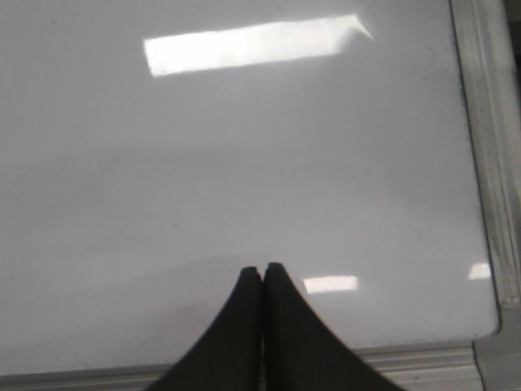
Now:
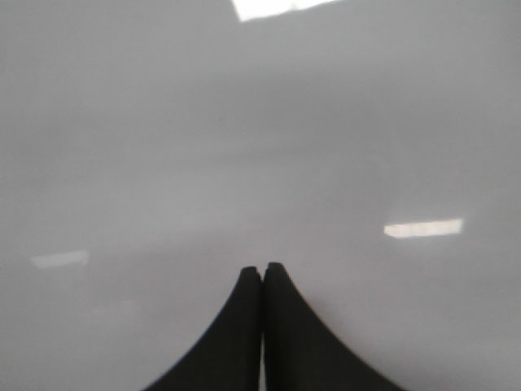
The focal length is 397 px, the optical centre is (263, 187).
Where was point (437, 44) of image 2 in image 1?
out of view
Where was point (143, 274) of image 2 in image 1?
out of view
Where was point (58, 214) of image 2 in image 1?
out of view
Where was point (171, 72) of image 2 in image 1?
out of view
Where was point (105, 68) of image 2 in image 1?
out of view
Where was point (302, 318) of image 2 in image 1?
on the gripper
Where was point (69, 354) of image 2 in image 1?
out of view
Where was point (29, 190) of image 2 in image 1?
out of view
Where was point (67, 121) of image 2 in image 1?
out of view
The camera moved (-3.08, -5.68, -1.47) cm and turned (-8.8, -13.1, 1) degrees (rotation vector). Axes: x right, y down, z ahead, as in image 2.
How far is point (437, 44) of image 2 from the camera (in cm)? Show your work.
Match in image 1: out of view, so can't triangulate
Depth ≈ 15.2 cm
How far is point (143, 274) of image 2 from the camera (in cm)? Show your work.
Match in image 1: out of view, so can't triangulate
Depth ≈ 18.5 cm
